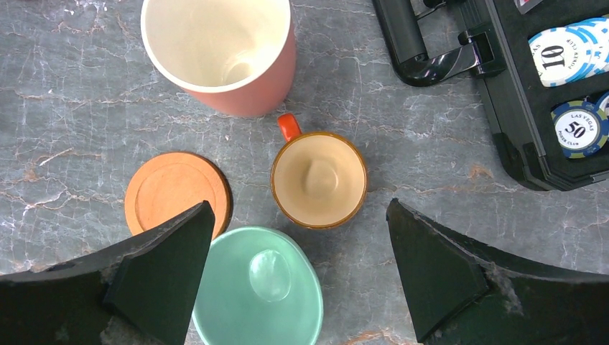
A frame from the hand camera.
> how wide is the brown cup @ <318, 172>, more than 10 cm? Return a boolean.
false
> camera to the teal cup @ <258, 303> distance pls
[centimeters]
Roughly 25.1 cm from the viewpoint.
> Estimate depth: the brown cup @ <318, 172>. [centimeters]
That's 25.6 cm.
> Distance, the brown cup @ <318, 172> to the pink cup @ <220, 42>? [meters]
Close to 0.127 m.
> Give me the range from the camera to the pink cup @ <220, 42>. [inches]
About 9.4 in.
